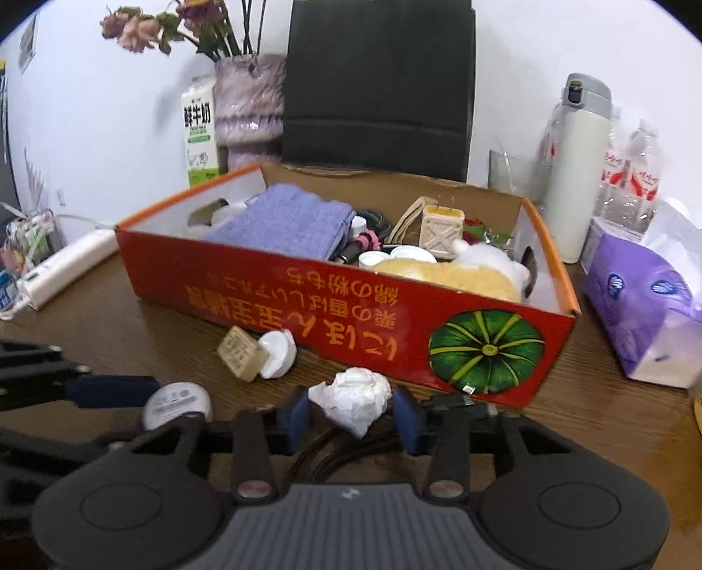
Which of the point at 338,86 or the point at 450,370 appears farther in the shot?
the point at 338,86

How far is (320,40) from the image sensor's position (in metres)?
0.307

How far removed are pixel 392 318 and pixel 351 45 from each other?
365 millimetres

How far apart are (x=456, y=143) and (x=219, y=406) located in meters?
0.350

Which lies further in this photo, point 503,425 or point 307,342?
point 307,342

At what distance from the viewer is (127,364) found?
0.606ft

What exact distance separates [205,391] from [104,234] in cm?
31.1

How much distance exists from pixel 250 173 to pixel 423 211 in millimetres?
218

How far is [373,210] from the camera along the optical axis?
0.352 meters

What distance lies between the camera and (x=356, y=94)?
337 millimetres

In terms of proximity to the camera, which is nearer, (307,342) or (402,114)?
(307,342)

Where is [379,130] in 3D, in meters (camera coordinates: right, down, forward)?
(0.031, -0.226, 0.354)

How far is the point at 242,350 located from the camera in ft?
0.582

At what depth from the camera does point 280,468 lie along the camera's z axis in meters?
0.140

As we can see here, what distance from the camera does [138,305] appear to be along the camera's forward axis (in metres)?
0.240

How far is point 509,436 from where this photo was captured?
7.5cm

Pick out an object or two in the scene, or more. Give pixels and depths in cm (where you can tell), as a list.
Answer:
- crumpled paper wad (353, 394): 13.5 cm
- black cable (338, 461)

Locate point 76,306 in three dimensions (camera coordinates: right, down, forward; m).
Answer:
(-0.276, -0.009, 0.238)
